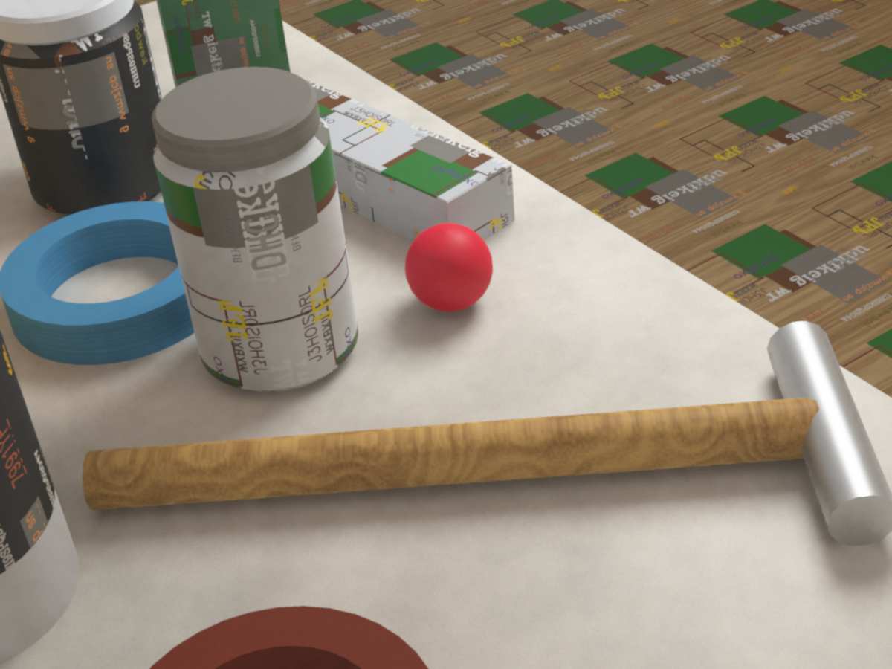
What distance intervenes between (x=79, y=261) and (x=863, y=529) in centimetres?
42.2

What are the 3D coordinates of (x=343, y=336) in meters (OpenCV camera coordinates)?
(-0.047, 0.001, 0.628)

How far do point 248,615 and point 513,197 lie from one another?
0.31 meters

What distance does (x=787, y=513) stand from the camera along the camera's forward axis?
1.779ft

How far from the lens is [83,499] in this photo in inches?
22.90

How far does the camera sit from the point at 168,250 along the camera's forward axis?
72.2 cm

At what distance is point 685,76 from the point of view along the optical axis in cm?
228.4

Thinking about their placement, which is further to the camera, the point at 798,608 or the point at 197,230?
the point at 197,230

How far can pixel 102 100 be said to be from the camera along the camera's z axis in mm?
725

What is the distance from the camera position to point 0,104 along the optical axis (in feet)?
2.94

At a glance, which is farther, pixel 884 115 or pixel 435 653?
pixel 884 115

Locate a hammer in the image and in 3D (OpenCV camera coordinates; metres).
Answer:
(540, 450), at (0.038, 0.047, 0.553)

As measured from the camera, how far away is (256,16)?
0.82 metres

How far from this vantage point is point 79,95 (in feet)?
2.36

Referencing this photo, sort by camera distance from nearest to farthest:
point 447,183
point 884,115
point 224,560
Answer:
point 224,560 → point 447,183 → point 884,115

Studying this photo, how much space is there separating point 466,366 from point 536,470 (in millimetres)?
92

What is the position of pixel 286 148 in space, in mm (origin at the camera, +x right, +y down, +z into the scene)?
(-65, -76, 560)

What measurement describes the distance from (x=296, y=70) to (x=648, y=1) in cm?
176.4
